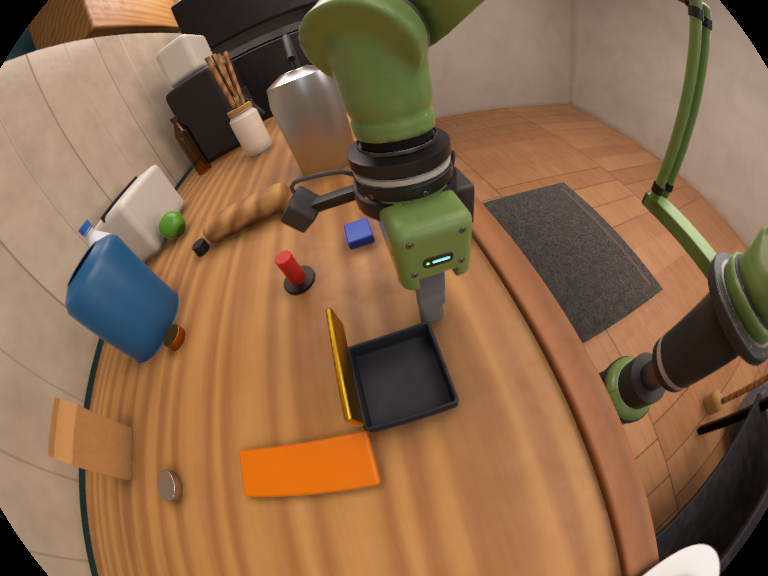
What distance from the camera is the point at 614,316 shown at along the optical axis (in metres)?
0.991

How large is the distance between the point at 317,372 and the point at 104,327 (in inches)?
13.71

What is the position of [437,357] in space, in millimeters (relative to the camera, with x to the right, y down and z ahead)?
(47, 62, 228)

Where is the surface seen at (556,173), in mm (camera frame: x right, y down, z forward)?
(1409, -935, 1722)

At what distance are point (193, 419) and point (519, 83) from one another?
4.109 m

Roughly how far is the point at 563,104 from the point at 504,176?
8.996 feet

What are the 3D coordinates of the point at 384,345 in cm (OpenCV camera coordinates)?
(0.0, 5.4, 24.4)

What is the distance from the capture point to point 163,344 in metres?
0.324

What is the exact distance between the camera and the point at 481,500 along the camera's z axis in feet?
0.498

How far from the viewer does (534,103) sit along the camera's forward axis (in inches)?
105.62

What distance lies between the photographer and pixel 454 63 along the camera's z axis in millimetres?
2203

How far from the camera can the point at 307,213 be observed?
0.576ft

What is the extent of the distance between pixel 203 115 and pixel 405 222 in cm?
108.8

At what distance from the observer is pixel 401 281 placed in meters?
0.165

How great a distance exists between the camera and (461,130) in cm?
241.9

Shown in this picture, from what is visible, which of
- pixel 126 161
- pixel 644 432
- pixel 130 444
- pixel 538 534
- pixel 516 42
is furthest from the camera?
pixel 516 42

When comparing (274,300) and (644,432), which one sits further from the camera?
(644,432)

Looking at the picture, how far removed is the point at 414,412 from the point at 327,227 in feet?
0.924

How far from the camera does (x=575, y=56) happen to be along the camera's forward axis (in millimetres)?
2009

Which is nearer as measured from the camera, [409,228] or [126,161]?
[409,228]

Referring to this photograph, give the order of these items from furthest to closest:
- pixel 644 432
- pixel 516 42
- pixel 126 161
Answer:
pixel 516 42 > pixel 644 432 > pixel 126 161

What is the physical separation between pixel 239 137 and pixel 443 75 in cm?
281.5

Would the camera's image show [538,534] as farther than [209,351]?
No
